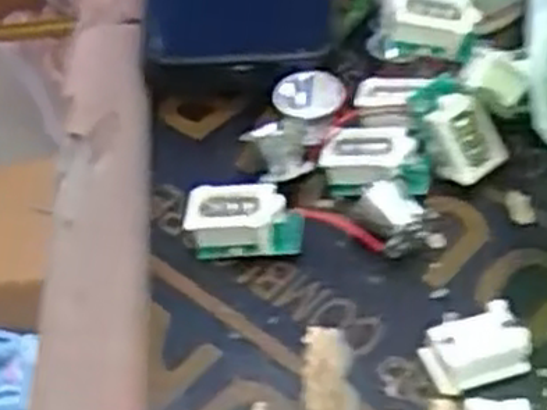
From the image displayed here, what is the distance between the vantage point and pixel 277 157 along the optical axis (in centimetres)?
33.3

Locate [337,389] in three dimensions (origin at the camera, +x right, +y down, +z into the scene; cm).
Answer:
(1.8, 5.3, 28.6)

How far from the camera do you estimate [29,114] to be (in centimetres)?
133.2

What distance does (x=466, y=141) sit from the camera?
33.5 cm

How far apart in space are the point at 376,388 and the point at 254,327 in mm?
42

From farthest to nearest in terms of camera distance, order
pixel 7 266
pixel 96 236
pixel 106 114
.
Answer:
pixel 7 266 > pixel 106 114 > pixel 96 236

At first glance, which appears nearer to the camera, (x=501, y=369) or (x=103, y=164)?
(x=501, y=369)

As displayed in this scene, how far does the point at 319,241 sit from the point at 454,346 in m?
0.066

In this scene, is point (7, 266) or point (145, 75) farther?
point (7, 266)

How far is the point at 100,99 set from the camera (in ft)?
1.189

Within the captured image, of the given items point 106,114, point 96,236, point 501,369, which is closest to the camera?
point 501,369

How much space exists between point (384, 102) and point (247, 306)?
9.0cm

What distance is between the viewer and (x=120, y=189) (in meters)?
0.339

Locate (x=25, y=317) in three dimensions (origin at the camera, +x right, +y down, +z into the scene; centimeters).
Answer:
(-26.0, 11.8, 103.4)

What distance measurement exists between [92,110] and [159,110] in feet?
0.087

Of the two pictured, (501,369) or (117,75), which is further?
(117,75)

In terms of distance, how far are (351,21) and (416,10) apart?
5.5 centimetres

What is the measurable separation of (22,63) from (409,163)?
39.46 inches

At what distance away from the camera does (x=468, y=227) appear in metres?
0.332

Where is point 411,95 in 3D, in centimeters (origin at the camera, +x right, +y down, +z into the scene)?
(4.7, -3.8, 34.1)

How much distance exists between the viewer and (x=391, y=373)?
0.292 metres

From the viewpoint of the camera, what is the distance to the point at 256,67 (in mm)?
357

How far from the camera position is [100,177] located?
1.110 feet
